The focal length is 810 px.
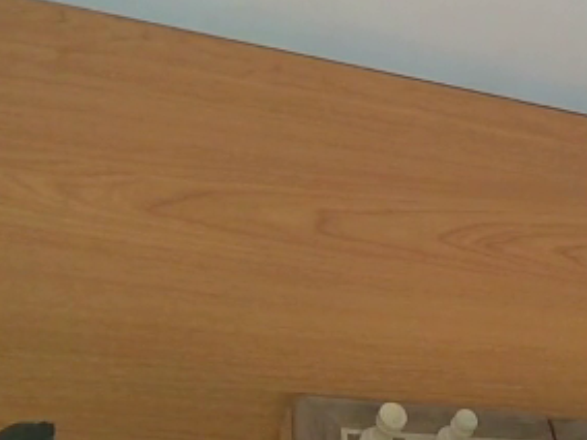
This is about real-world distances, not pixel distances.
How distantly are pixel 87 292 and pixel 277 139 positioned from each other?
19.4cm

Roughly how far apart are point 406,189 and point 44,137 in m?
0.246

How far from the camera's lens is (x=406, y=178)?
597 mm

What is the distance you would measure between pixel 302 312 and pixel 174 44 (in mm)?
267

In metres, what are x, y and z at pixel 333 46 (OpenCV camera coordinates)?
(0.037, -0.152, 0.706)

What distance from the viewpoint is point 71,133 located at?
538 millimetres

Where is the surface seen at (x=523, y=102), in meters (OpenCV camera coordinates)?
(0.215, -0.110, 0.730)

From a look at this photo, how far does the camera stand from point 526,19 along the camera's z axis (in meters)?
0.696

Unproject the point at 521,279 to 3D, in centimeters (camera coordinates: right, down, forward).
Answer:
(15.9, 4.2, 55.0)

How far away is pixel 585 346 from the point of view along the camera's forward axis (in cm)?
52.0

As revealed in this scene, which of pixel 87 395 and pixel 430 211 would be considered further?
pixel 430 211

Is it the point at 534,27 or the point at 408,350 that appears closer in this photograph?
the point at 408,350

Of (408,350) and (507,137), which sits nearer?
(408,350)

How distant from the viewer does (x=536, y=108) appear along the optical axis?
0.725 m

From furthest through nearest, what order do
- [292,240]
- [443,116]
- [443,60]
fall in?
[443,60], [443,116], [292,240]

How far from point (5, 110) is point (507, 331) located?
348mm

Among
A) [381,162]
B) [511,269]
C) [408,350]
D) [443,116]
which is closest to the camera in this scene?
[408,350]

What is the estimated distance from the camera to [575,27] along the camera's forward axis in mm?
703

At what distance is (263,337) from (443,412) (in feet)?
0.353

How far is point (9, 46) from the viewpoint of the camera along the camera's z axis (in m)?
0.584

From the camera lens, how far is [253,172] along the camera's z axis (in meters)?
0.557

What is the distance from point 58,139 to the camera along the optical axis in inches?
20.89

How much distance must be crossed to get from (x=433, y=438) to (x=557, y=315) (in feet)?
0.559
